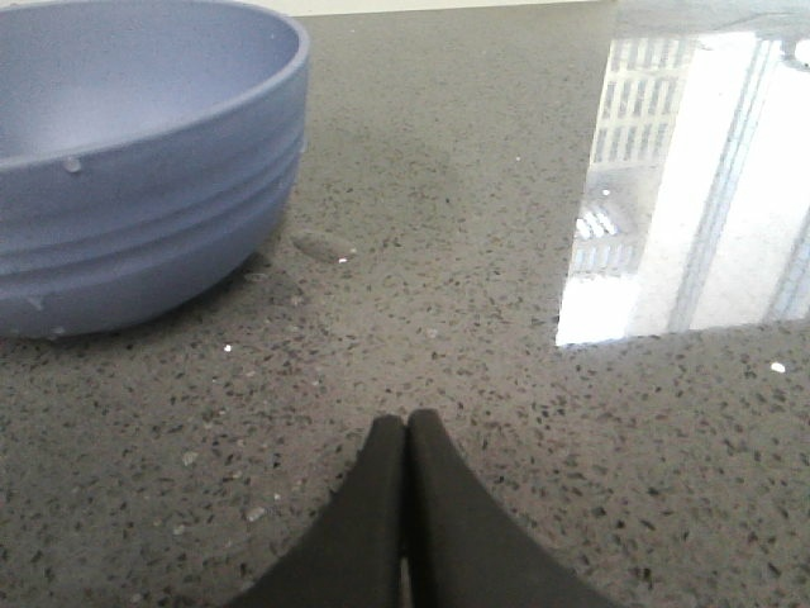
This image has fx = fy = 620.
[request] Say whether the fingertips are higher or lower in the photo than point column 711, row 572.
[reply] higher
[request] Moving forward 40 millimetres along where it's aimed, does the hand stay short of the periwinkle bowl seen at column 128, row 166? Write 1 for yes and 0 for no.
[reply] 0
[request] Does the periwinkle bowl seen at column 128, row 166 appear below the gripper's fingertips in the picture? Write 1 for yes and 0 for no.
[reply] 0
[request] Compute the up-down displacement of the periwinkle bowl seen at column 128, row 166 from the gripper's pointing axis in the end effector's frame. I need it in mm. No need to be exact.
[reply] up: 51 millimetres
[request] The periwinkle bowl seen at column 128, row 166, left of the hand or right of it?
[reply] left
